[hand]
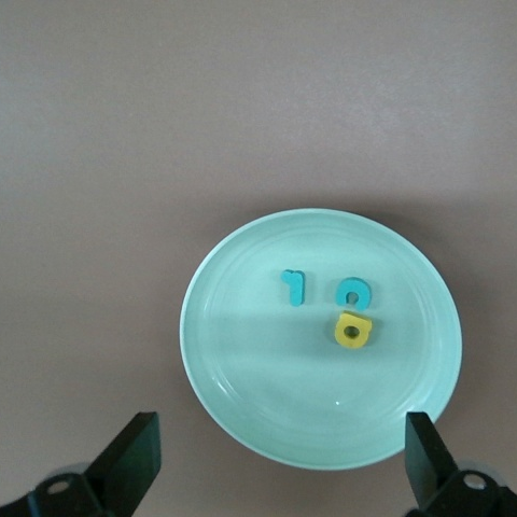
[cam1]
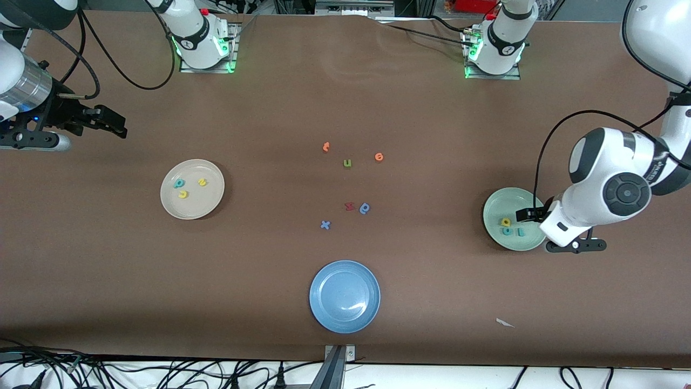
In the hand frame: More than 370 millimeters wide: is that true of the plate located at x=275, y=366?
no
